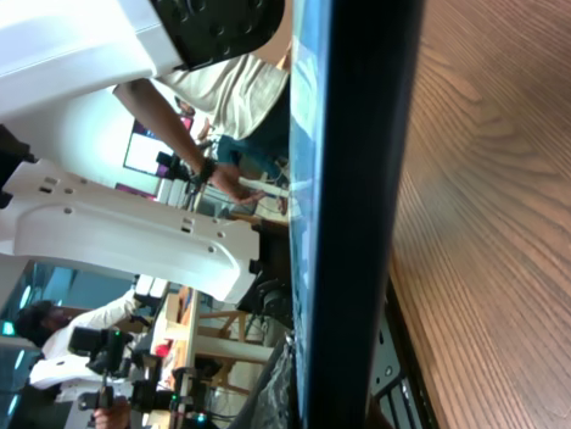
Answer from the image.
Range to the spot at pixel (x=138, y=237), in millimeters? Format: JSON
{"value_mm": 328}
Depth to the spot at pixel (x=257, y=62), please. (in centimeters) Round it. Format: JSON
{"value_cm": 101}
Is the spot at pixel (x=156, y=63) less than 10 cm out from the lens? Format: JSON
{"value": false}
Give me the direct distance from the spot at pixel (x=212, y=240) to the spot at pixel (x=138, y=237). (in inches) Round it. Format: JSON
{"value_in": 2}
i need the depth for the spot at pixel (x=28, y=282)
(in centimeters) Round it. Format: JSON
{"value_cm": 410}
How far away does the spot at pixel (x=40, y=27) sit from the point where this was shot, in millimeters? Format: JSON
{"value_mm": 215}
